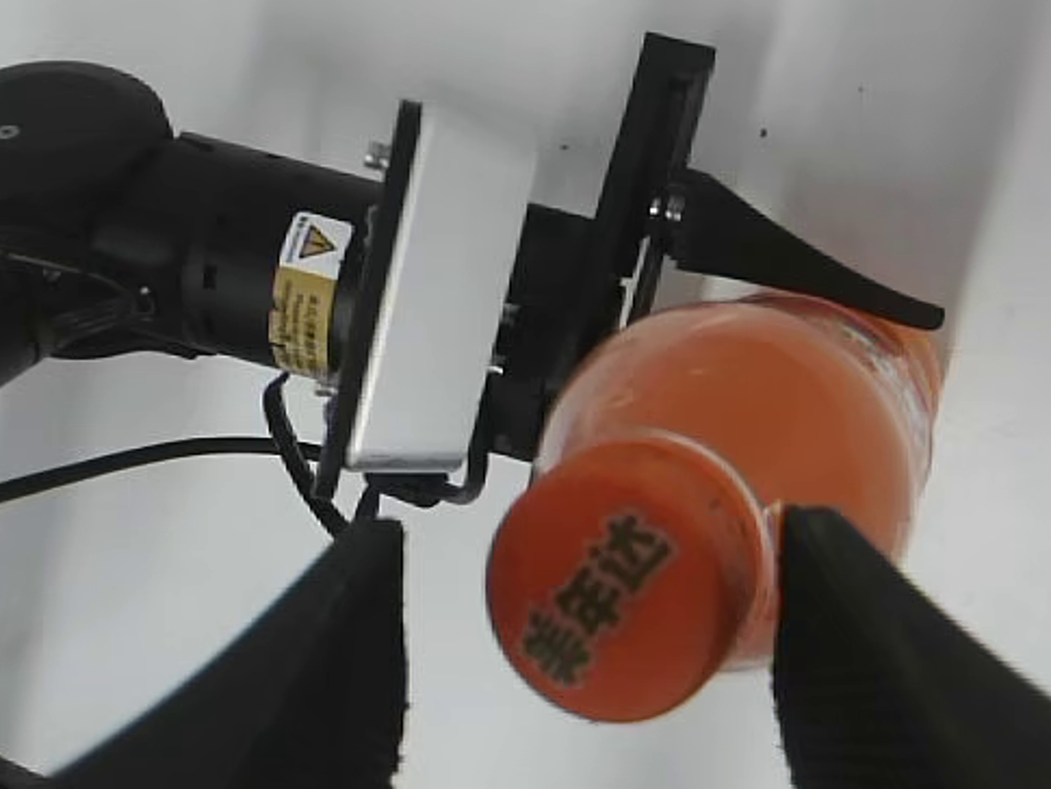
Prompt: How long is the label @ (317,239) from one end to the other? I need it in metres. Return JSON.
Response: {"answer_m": 0.051}

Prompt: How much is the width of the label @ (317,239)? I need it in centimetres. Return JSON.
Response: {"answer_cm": 1.7}

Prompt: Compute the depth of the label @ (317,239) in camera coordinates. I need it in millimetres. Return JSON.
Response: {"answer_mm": 314}

